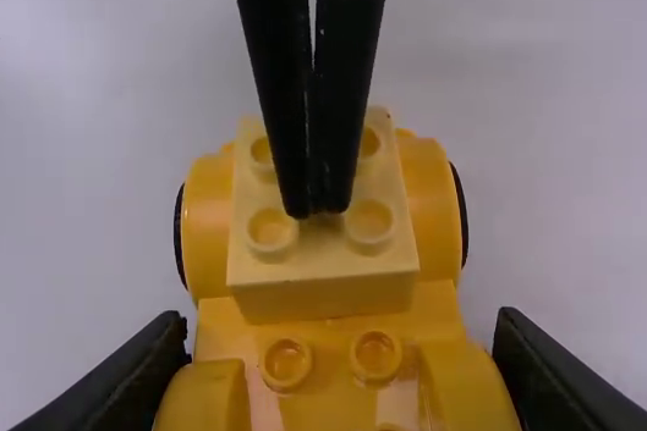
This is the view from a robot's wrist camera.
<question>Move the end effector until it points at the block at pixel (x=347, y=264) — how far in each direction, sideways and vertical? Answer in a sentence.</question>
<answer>Lining the jaws up with the block at pixel (x=347, y=264) requires a translation of 1 millimeter to the right and 25 millimeters up.</answer>
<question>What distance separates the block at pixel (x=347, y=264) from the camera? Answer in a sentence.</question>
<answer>From the lens, the block at pixel (x=347, y=264) is about 77 millimeters away.</answer>
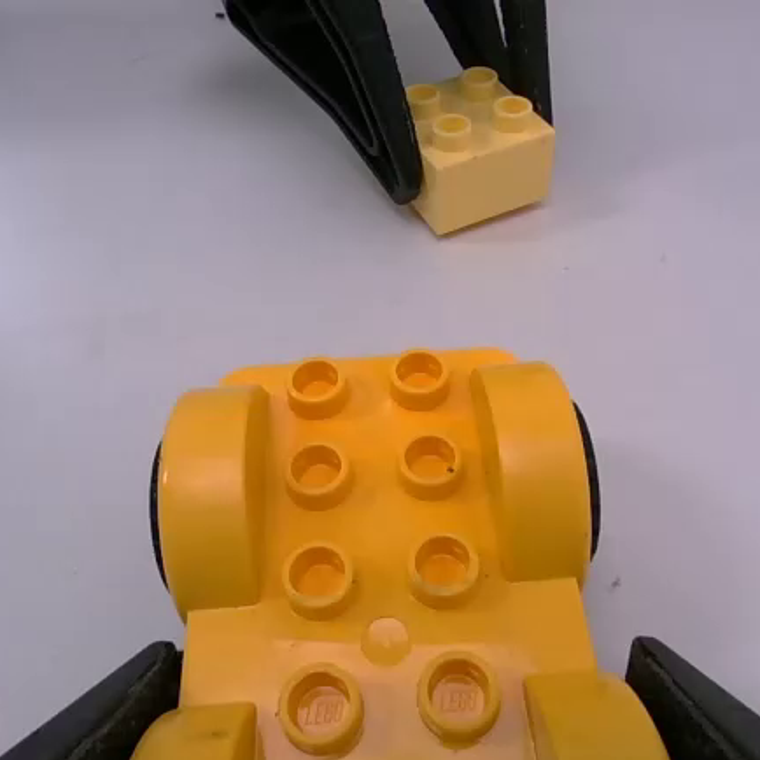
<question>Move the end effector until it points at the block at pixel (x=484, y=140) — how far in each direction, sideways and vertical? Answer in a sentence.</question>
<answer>Lining the jaws up with the block at pixel (x=484, y=140) requires a translation of 18 millimeters to the right and 63 millimeters up.</answer>
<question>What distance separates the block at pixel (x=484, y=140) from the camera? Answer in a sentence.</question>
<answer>From the lens, the block at pixel (x=484, y=140) is about 162 millimeters away.</answer>
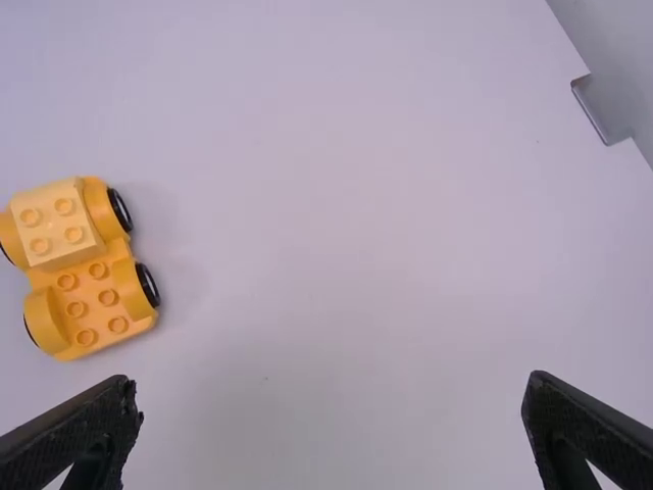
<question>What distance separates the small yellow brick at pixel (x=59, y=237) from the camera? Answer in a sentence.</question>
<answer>From the lens, the small yellow brick at pixel (x=59, y=237) is about 199 millimeters away.</answer>
